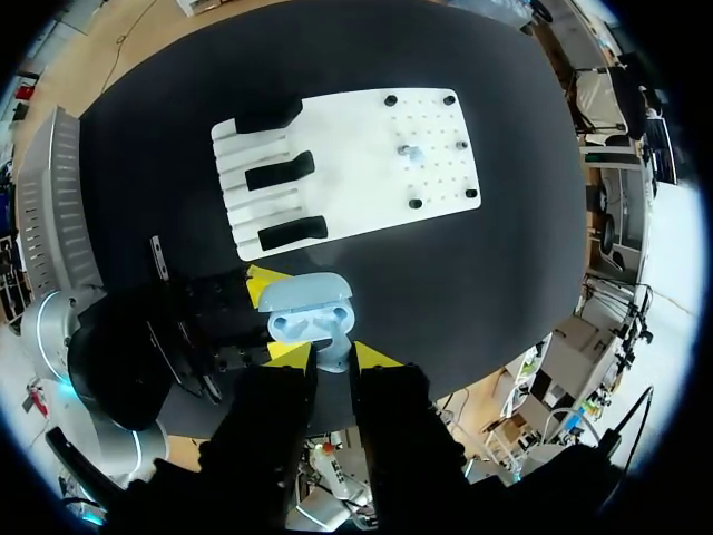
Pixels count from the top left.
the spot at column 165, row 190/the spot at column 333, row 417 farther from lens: The spot at column 333, row 417.
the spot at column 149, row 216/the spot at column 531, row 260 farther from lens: The spot at column 531, row 260.
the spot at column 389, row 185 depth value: 24.0 centimeters.
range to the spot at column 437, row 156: 23.7 centimeters.
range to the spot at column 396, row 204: 24.6 centimeters.
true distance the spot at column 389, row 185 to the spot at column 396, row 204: 2.2 centimeters.
